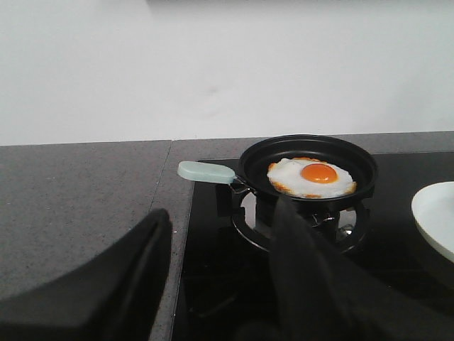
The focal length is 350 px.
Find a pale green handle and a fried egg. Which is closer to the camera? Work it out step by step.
Pale green handle: at (193, 170), depth ≈ 36.5 cm
Fried egg: at (299, 177), depth ≈ 42.9 cm
Compare the depths: 36.5 < 42.9
Closer: pale green handle
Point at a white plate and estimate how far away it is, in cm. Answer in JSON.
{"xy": [433, 204], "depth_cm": 47.3}
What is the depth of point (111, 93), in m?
0.68
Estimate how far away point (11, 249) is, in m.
0.44
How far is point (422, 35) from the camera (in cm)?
63.3
